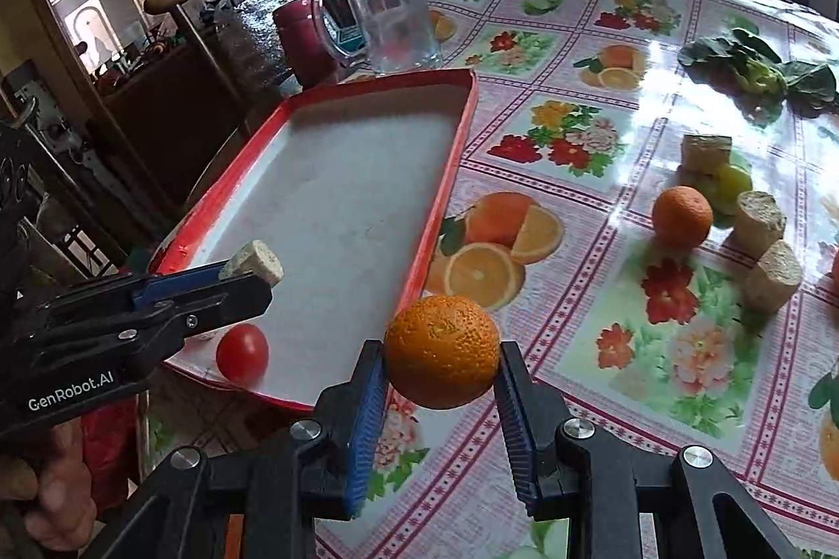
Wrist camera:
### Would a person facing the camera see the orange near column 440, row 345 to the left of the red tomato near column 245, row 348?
Yes

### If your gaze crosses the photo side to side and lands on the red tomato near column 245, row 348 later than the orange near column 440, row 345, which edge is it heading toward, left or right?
Left

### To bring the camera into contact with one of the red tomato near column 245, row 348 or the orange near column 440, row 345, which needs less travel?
The orange

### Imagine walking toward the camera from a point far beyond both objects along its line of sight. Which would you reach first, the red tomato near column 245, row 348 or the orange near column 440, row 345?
The red tomato

